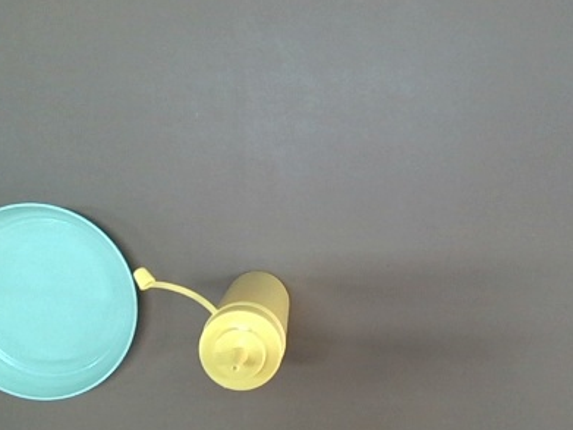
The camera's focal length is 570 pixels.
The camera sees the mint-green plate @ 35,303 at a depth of 58.1 centimeters.
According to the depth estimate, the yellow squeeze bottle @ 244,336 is 39.9 centimeters from the camera.
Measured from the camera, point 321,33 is 54.7 centimeters away.
